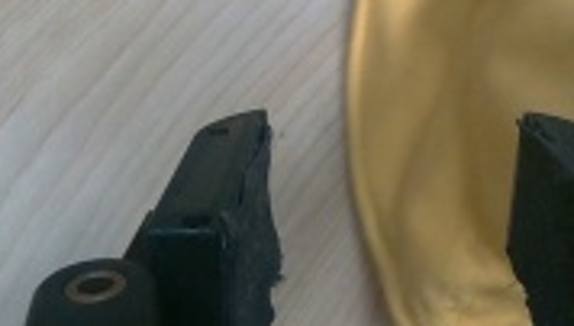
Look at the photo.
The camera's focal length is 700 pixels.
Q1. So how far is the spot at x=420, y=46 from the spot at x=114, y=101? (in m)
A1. They're about 0.096 m apart.

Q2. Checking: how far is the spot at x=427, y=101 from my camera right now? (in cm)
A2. 21.0 cm, roughly.

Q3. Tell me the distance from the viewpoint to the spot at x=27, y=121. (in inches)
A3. I'd estimate 8.4 in.

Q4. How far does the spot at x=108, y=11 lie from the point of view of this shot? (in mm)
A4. 225 mm or so.

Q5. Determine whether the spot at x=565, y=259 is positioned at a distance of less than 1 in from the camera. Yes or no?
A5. No.

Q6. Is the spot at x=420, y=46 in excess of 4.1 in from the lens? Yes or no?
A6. Yes.

